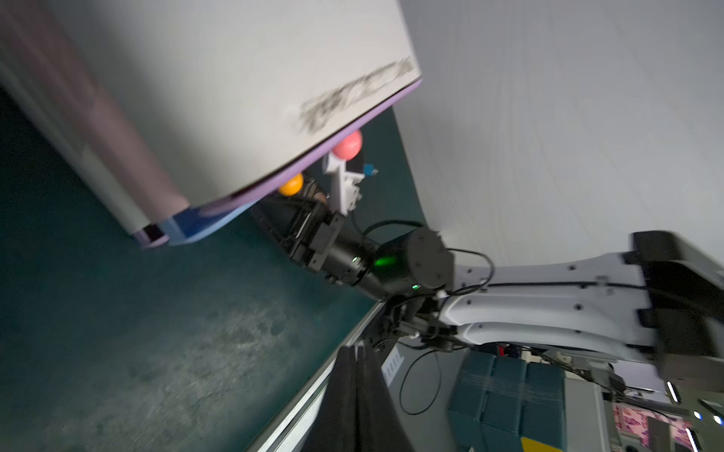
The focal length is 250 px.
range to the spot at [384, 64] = 151 millimetres
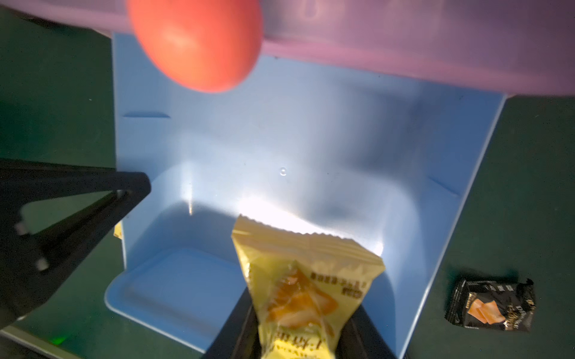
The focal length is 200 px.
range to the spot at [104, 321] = 316 millimetres
